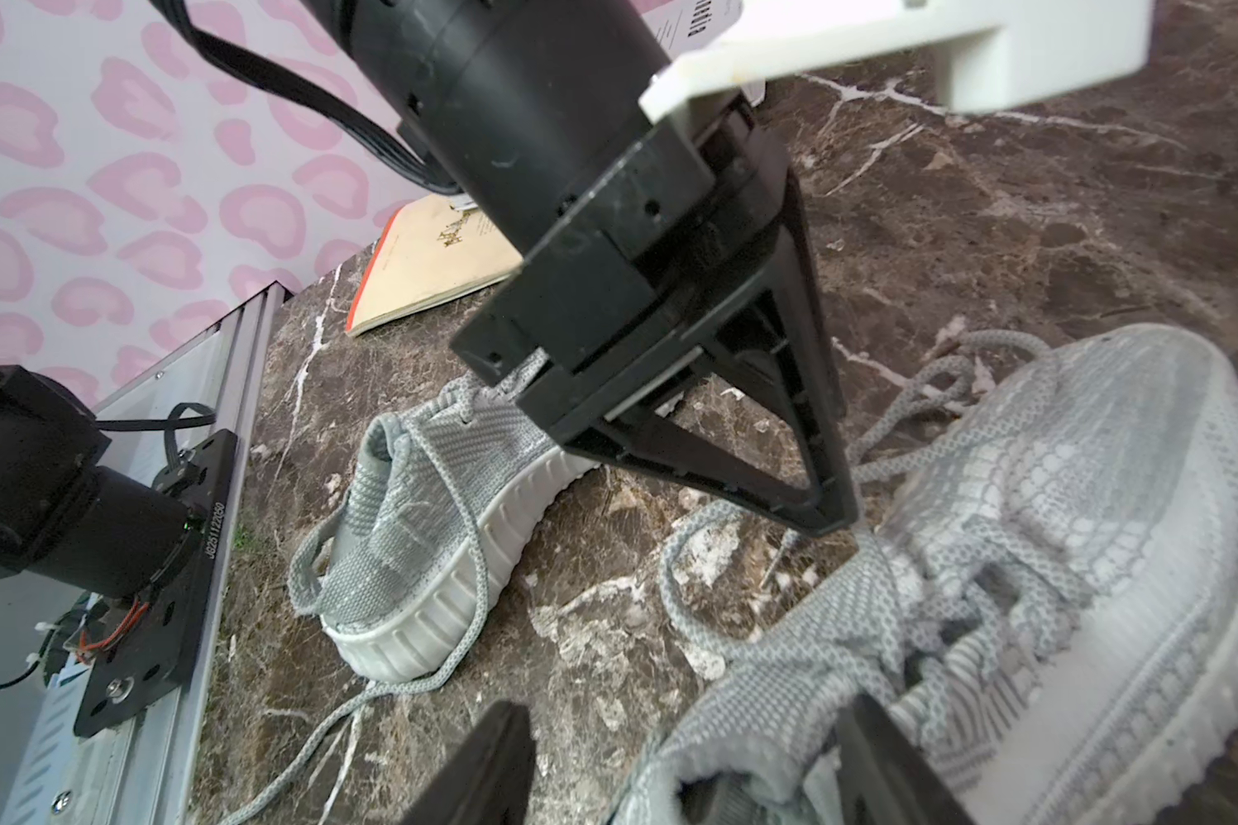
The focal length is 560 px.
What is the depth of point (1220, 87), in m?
0.268
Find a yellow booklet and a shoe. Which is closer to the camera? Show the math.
Yellow booklet: pixel (446, 253), depth ≈ 45.4 cm
Shoe: pixel (462, 473), depth ≈ 23.8 cm
Comparison: 23.8 < 45.4
Closer: shoe
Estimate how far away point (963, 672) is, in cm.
13.2
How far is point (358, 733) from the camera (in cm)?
25.2
